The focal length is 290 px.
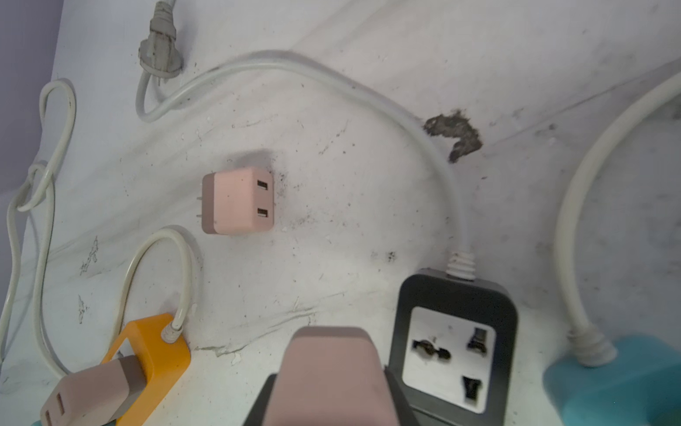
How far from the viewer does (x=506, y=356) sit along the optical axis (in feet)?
0.401

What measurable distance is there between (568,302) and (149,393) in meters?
0.274

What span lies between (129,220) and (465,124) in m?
0.306

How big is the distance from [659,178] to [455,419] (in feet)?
0.427

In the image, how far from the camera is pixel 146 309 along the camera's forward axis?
0.261 m

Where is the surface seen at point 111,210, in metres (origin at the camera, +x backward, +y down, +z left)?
(-0.299, -0.002, 0.241)

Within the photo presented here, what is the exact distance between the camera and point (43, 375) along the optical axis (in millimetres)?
326

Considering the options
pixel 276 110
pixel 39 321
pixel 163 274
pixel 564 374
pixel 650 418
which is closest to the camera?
pixel 650 418

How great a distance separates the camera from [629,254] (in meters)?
0.135

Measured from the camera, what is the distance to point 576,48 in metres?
0.150

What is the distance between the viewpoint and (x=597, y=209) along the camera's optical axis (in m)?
0.141

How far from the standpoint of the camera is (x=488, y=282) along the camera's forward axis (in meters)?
0.150

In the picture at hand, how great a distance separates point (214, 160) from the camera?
0.243m

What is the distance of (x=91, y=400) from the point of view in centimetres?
17.6

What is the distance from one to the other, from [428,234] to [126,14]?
1.291 feet

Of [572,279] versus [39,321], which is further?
[39,321]

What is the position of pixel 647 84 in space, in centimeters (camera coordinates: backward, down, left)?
(-13.8, -5.3, -13.5)

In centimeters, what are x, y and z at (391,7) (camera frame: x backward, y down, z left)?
(-19.1, -12.2, -3.2)

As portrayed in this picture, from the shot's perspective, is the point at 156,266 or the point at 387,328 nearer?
the point at 387,328

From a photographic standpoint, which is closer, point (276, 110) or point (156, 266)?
point (276, 110)

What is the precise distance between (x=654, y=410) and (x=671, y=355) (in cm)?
2.0

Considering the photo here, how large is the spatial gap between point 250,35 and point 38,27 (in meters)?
0.410

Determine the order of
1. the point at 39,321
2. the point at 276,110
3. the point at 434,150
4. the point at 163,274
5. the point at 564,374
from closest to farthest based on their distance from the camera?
the point at 564,374, the point at 434,150, the point at 276,110, the point at 163,274, the point at 39,321
